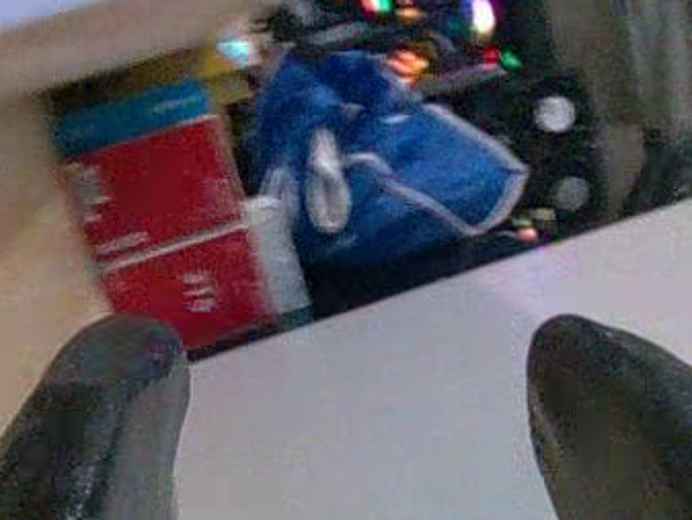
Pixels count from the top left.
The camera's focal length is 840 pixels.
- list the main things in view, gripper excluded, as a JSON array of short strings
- ["red box with a blue end", "blue bag with white trim", "white surface", "dark clutter with small colored lights"]
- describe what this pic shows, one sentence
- A blurry, tilted view between two dark gripper fingers over a white surface, with a red and blue box, a blue bag with white trim and dark clutter with bright colored spots beyond its edge.
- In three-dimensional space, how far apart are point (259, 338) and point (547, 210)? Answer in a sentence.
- Measured in 3D, the distance from point (259, 338) to point (547, 210) is 0.48m.
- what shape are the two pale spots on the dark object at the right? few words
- round, roughly circular
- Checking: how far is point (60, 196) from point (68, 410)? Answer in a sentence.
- Going straight from point (60, 196) to point (68, 410) covers 0.70m.
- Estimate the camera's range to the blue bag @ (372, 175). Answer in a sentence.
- The z-distance from the camera to the blue bag @ (372, 175) is 0.86m.
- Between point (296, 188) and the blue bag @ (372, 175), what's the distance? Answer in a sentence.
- Taking depth into account, point (296, 188) and the blue bag @ (372, 175) are 0.08m apart.
